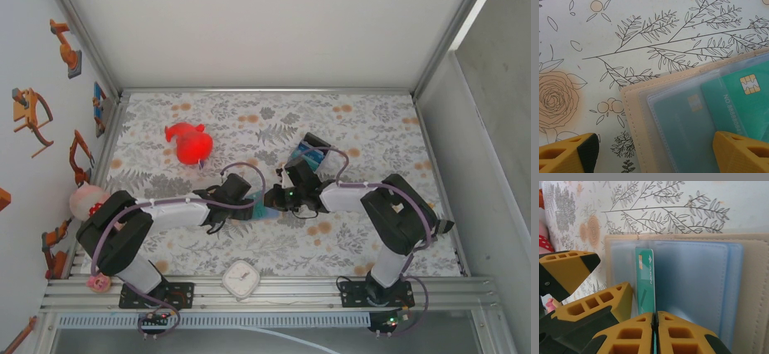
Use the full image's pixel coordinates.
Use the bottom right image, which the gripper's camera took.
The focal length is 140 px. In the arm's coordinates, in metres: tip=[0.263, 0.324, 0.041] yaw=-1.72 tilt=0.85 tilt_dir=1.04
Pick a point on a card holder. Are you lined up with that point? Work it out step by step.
Card holder: at (750, 289)
Where the gripper would land if it went straight down: (675, 308)
Offset right in the picture: about 0.046 m
Offset up in the picture: about 0.025 m
Picture right, in the arm's axes = (cos(yaw), sin(yaw)) = (cos(-1.72), sin(-1.72)) = (-0.149, -0.989)
Picture up, in the arm's axes = (-sin(yaw), cos(yaw)) = (0.989, -0.149)
Move = offset right * picture right + offset up * picture up = 0.046 * (-0.149, -0.989) + 0.025 * (0.989, -0.149) = (0.018, -0.049) m
Target = tip + move = (0.263, 0.324) + (0.018, -0.049) = (0.281, 0.275) m
Length of the move = sqrt(0.018^2 + (-0.049)^2) = 0.052 m
Lined up (within 0.02 m)? 0.052 >= 0.02, so no
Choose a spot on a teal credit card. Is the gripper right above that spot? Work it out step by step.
Teal credit card: at (646, 278)
Where the gripper would land if it went straight down: (675, 308)
Offset right in the picture: about -0.015 m
Offset up in the picture: about 0.024 m
Picture right, in the arm's axes = (cos(yaw), sin(yaw)) = (cos(-1.72), sin(-1.72)) = (-0.149, -0.989)
Picture up, in the arm's axes = (-sin(yaw), cos(yaw)) = (0.989, -0.149)
Move = offset right * picture right + offset up * picture up = -0.015 * (-0.149, -0.989) + 0.024 * (0.989, -0.149) = (0.026, 0.011) m
Target = tip + move = (0.263, 0.324) + (0.026, 0.011) = (0.289, 0.335) m
Length of the move = sqrt(0.026^2 + 0.011^2) = 0.028 m
Lined up (within 0.02 m)? 0.028 >= 0.02, so no
